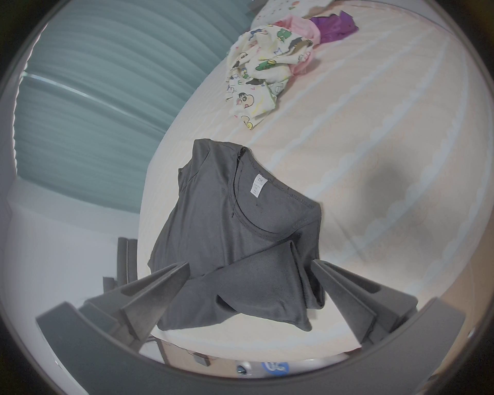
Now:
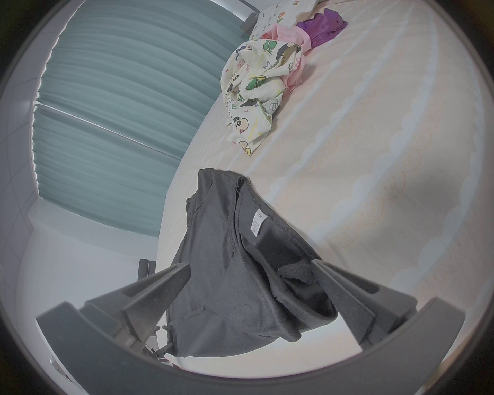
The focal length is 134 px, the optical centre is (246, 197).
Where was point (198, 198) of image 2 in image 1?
[193, 168]
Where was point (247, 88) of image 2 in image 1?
[257, 68]
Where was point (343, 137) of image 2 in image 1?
[336, 124]
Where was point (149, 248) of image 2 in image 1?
[128, 225]
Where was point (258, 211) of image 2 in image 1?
[259, 175]
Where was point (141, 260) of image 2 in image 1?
[120, 238]
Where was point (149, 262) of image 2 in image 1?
[128, 241]
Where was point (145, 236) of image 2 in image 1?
[124, 212]
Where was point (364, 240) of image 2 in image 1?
[346, 198]
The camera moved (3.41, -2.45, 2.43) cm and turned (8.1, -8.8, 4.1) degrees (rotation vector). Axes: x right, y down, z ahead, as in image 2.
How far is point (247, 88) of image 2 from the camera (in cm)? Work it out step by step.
In image 1: (257, 68)
Lens distortion: too large to triangulate
Depth by eye ~ 20.6 cm
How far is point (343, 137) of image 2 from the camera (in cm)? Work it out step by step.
In image 1: (336, 124)
Lens distortion: too large to triangulate
Depth by eye ~ 11.7 cm
